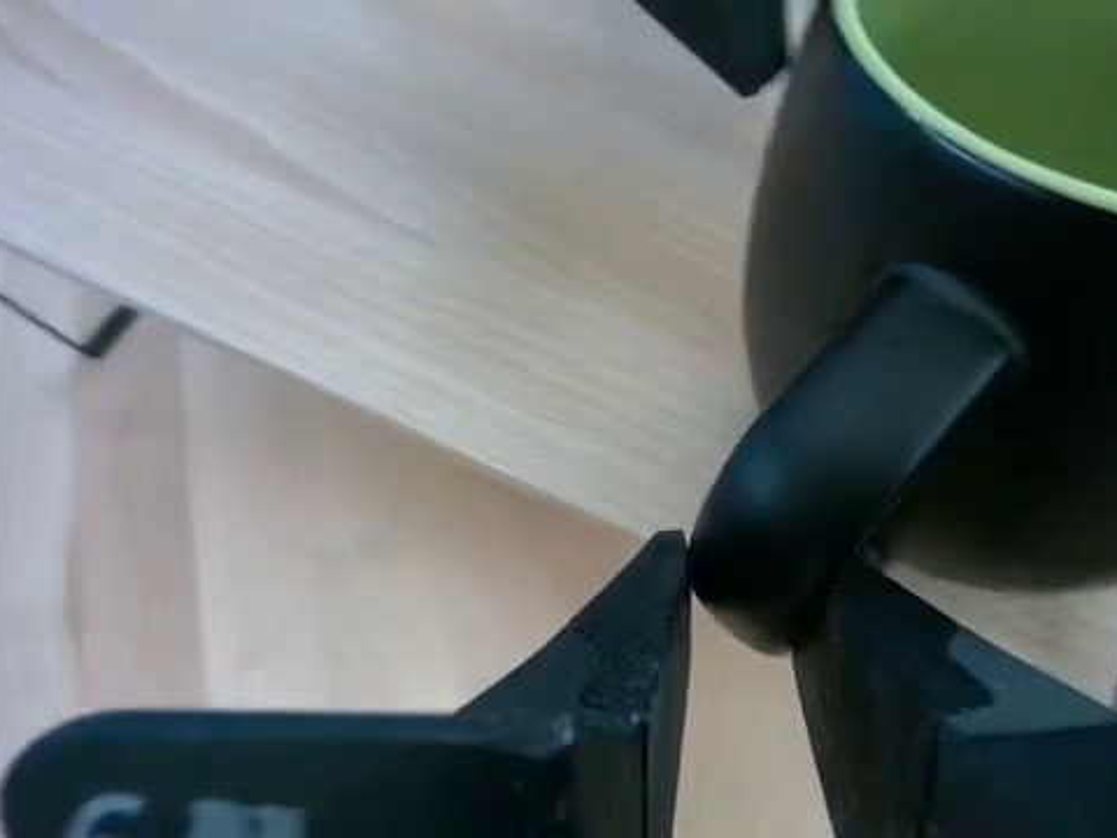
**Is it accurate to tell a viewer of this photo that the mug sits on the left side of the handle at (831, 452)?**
No

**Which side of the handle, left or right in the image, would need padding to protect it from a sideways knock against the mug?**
Right

